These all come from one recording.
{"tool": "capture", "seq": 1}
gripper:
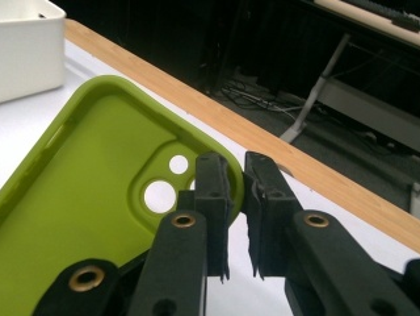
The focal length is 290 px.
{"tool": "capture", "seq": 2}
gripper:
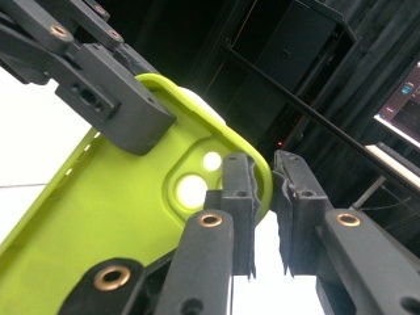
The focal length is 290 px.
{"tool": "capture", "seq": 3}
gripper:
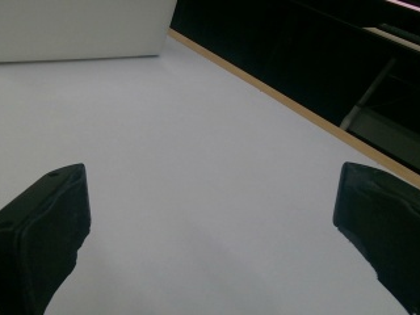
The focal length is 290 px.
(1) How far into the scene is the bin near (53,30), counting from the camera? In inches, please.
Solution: I'd estimate 12.0 in.
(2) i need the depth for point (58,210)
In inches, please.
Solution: Approximately 2.8 in.
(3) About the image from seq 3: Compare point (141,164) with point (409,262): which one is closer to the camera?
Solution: Point (409,262) is closer to the camera.
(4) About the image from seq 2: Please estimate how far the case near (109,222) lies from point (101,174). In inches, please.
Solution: Approximately 0.6 in.
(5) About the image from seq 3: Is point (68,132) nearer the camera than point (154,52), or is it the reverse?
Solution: point (68,132)
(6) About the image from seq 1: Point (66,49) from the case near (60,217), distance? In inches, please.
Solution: That's roughly 17.9 in.
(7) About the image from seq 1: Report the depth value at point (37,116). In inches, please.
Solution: Close to 12.9 in.
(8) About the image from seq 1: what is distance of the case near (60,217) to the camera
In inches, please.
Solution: Approximately 3.7 in.
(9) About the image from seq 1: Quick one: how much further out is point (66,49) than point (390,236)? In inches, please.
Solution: My estimate is 4.1 in.
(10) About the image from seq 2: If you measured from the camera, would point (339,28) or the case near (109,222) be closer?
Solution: the case near (109,222)
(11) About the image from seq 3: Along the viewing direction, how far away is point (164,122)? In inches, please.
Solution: Roughly 12.1 in from the viewpoint.
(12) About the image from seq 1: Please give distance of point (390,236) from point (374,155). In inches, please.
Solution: It comes to 65.0 in.
